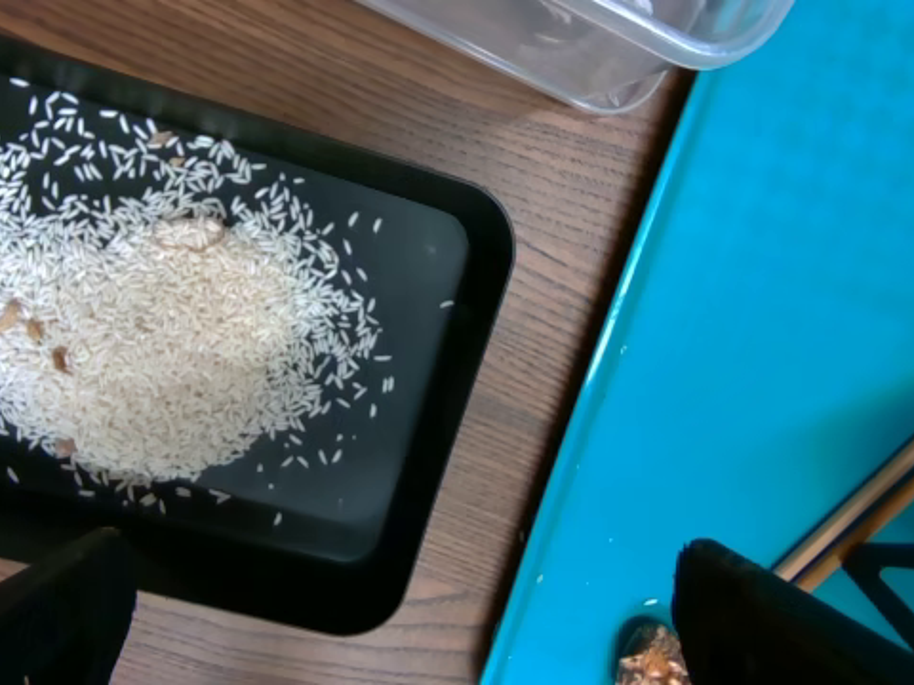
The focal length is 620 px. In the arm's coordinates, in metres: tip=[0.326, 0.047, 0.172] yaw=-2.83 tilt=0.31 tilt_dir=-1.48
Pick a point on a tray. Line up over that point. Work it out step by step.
Tray: at (814, 307)
Going straight down, the gripper lands at: (378, 361)
Error right in the image ≈ 0.195 m
Error up in the image ≈ 0.023 m
Image right, in the arm's axes = (cos(yaw), sin(yaw)) = (cos(-2.83), sin(-2.83)) = (-0.952, -0.307)
Image up, in the arm's axes = (-sin(yaw), cos(yaw)) = (0.307, -0.952)
Move = error right × image right + error up × image up = 0.195 × (-0.952, -0.307) + 0.023 × (0.307, -0.952) = (-0.179, -0.082) m
Target = tip + move = (0.326, 0.047) + (-0.179, -0.082) = (0.147, -0.035) m
Distance to move = √((-0.179)² + (-0.082)²) = 0.197 m
Lined up to begin with (within 0.02 m)? 0.197 ≥ 0.02, so no
